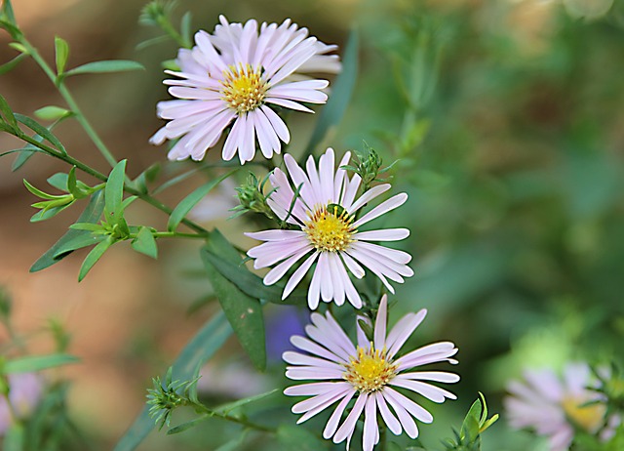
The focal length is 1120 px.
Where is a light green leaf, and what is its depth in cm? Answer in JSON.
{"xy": [237, 304], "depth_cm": 17.6}
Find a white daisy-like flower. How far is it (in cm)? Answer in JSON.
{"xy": [242, 88], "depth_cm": 17.4}
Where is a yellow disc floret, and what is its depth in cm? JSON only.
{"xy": [370, 370], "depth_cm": 16.9}
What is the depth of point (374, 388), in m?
0.168
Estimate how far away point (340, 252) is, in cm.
17.0
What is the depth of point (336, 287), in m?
0.165
